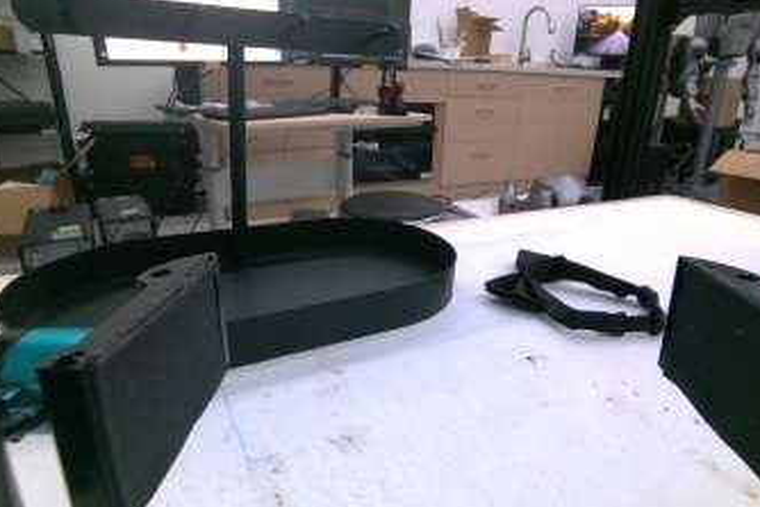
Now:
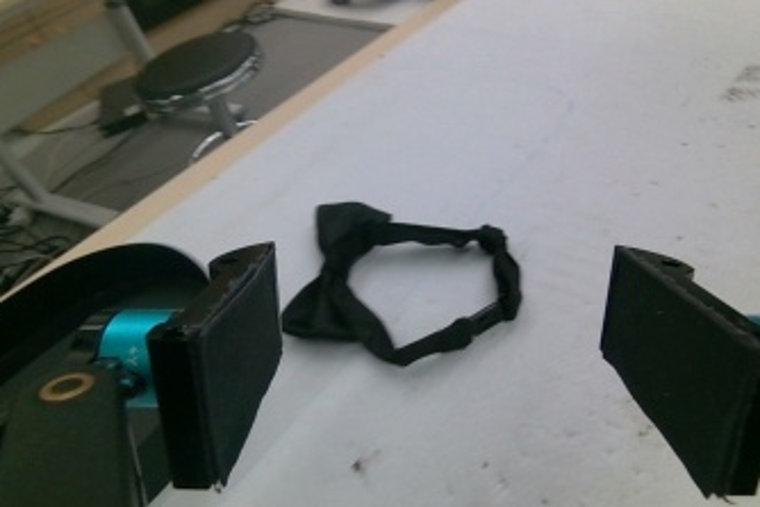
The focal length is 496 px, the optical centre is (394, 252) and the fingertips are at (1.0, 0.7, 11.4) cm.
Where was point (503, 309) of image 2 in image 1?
[650, 323]
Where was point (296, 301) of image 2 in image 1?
[501, 278]
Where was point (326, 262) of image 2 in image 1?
[526, 268]
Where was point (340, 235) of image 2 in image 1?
[538, 260]
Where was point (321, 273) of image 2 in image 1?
[522, 271]
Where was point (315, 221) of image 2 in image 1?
[517, 254]
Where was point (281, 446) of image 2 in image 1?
[475, 337]
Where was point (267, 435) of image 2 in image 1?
[464, 330]
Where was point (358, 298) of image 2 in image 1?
[546, 288]
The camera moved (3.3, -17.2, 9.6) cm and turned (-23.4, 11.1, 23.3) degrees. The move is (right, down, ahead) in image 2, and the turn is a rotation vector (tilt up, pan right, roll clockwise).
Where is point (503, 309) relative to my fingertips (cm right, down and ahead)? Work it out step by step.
Match in image 1: (650, 323)
Lens distortion: small
With the camera's turn undone = (650, 323) rotated by (23.4, -11.1, -23.3) degrees = (517, 36)
Disparity in y = 36 − 309 = -273 px
Pixels from centre = 36 − 252 = -216 px
Depth = (focal length × move down − pixels from centre × move ahead) / disparity = (496 × (-17.2) − (-216) × 9.6) / (-273) = (-8531.2 − (-2073.6)) / (-273) = -6457.6 / (-273) = 23.7 cm
Right of the camera = (x − centre x) × depth / focal length = (503 − 394) × 23.7 / 496 = 5.2 cm
Down from the camera = (y − centre y) × depth / focal length = (309 − 252) × 23.7 / 496 = 2.7 cm
Offset = (right, down, depth) − fingertips = (5.2, 2.7, 23.7) − (1.0, 0.7, 11.4) = (4.2, 2.0, 12.3) cm
Between the fingers? no
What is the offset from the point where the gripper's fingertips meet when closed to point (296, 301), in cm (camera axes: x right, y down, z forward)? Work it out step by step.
Match in image 1: (501, 278)
Lens distortion: small
With the camera's turn undone = (501, 278) rotated by (23.4, -11.1, -23.3) degrees = (368, 46)
Disparity in y = 46 − 301 = -255 px
Pixels from centre = 46 − 252 = -206 px
Depth = (focal length × move down − pixels from centre × move ahead) / disparity = (496 × (-17.2) − (-206) × 9.6) / (-255) = (-8531.2 − (-1977.6)) / (-255) = -6553.6 / (-255) = 25.7 cm
Right of the camera = (x − centre x) × depth / focal length = (296 − 394) × 25.7 / 496 = -5.1 cm
Down from the camera = (y − centre y) × depth / focal length = (301 − 252) × 25.7 / 496 = 2.5 cm
Offset = (right, down, depth) − fingertips = (-5.1, 2.5, 25.7) − (1.0, 0.7, 11.4) = (-6.1, 1.8, 14.3) cm
Between the fingers? no
